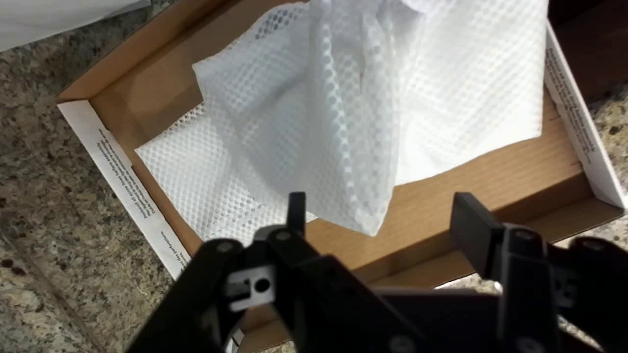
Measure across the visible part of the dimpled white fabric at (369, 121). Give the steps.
Actual size ≈ 30.4 cm
Opposite edges: (177, 121), (540, 121)
Size in pixels = 540 − 177 = 363 px
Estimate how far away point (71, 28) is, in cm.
35.1
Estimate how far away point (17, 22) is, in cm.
30.6
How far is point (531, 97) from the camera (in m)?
0.252
